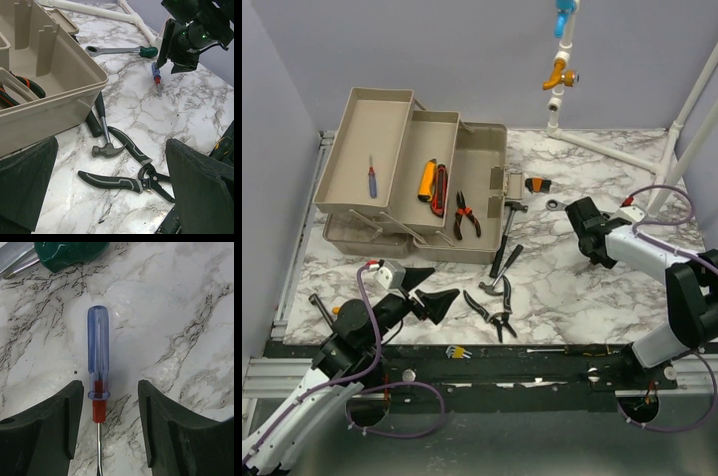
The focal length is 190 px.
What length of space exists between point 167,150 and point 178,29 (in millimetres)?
362

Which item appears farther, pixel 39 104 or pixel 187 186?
pixel 39 104

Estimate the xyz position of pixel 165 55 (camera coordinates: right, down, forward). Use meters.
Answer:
(0.115, -0.145, 0.452)

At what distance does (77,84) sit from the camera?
0.35 metres

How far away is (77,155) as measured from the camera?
314 mm

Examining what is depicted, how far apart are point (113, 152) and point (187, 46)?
0.892 ft

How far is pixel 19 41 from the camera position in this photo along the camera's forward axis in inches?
16.92

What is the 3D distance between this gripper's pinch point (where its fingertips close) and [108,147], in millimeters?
180

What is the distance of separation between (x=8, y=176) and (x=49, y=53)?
1.120 ft

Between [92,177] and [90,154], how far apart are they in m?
0.05

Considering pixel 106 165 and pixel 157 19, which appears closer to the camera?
pixel 106 165

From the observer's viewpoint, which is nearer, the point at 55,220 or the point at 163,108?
the point at 55,220

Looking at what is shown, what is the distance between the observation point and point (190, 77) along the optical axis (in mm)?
638

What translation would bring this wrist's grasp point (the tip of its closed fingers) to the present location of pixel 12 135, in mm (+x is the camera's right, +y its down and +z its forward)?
(-130, 4, 97)

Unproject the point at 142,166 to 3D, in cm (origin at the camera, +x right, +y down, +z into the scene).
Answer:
(4.5, 8.9, 34.1)

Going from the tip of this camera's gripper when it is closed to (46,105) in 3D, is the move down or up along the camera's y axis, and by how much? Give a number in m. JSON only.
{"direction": "up", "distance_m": 0.034}

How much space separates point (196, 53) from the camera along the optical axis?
1.404 feet

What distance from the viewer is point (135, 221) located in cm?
27.4

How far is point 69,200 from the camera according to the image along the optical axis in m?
0.27

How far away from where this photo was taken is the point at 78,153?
318 millimetres

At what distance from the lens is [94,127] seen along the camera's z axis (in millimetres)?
347

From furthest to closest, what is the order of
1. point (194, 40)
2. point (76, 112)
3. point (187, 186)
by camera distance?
point (194, 40), point (76, 112), point (187, 186)

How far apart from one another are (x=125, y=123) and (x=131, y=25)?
1.777 ft

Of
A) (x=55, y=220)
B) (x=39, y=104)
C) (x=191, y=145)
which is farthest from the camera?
(x=191, y=145)

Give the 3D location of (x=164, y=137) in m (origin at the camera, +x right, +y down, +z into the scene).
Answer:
(0.102, 0.044, 0.408)

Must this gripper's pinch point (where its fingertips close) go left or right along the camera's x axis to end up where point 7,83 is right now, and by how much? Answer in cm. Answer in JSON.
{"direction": "left", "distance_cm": 11.0}

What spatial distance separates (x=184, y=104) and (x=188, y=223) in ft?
1.49
